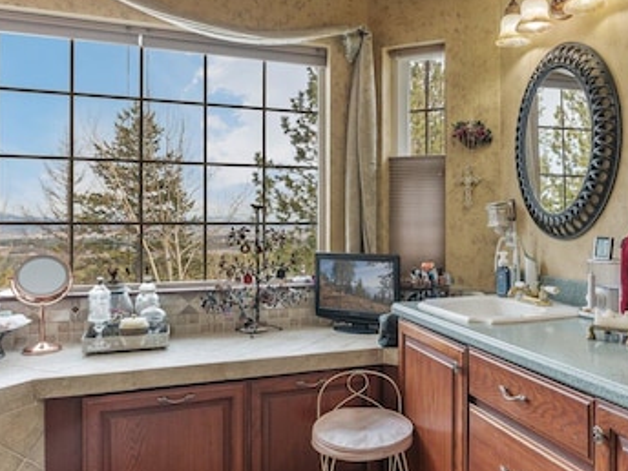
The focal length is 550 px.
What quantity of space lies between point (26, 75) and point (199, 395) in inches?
71.9

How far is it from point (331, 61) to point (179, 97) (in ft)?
2.83

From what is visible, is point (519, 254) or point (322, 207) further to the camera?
point (322, 207)

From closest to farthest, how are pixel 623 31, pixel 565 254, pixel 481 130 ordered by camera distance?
1. pixel 623 31
2. pixel 565 254
3. pixel 481 130

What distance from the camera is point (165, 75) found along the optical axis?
3128 mm

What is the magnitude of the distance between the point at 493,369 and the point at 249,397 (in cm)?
115

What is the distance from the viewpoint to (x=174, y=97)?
314 cm

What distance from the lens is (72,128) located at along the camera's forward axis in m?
3.03

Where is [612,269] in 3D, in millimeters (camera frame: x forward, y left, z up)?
(1864, -1090, -124)

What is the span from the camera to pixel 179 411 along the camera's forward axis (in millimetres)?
2390

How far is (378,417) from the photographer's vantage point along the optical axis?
231cm

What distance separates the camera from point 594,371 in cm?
131

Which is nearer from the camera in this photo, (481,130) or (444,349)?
(444,349)

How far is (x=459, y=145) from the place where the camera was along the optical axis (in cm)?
292

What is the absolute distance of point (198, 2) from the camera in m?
3.03

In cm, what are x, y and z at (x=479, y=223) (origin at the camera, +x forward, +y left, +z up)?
(288, -90, 6)

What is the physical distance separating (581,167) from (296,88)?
5.67 ft

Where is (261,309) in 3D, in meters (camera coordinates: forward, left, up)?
(3.08, 0.26, -0.40)

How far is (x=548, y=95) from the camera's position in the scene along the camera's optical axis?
7.99ft

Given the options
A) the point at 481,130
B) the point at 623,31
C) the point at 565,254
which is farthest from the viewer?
the point at 481,130

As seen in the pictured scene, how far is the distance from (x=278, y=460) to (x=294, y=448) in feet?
0.28

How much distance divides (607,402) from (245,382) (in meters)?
1.57
